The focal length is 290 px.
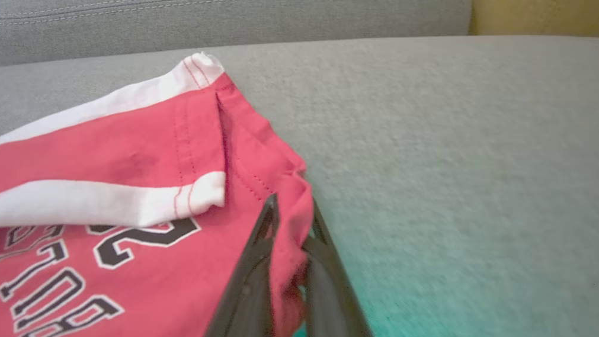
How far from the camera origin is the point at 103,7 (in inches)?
10.83

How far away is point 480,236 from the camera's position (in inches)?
4.16

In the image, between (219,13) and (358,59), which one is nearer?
(358,59)

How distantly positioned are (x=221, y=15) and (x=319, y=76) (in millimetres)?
181

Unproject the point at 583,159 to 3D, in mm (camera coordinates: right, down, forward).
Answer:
(127, -4, 132)

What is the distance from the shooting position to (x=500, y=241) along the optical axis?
105mm

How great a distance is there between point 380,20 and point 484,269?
273 millimetres

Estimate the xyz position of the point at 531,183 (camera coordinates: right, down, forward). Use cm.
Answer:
(9.5, 0.6, 12.1)

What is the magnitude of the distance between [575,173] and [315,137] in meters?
0.113

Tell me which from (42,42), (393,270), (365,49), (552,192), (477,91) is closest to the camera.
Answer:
(393,270)

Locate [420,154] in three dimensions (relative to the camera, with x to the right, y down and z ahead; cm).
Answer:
(5.2, -0.6, 12.8)

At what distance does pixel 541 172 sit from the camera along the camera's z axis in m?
0.125

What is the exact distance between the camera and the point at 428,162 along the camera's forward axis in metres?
0.125

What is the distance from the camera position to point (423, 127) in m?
0.138

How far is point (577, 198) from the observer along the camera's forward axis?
0.392 ft

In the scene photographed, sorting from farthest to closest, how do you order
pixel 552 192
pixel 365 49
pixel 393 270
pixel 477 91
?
pixel 365 49, pixel 477 91, pixel 552 192, pixel 393 270

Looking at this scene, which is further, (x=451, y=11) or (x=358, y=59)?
(x=451, y=11)

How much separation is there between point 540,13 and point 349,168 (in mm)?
319

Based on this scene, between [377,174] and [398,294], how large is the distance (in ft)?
0.158

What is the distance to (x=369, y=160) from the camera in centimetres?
12.7

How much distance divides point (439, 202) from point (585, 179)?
0.070 meters

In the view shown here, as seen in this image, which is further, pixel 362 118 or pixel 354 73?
pixel 354 73

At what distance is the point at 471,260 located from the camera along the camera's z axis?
3.94 inches
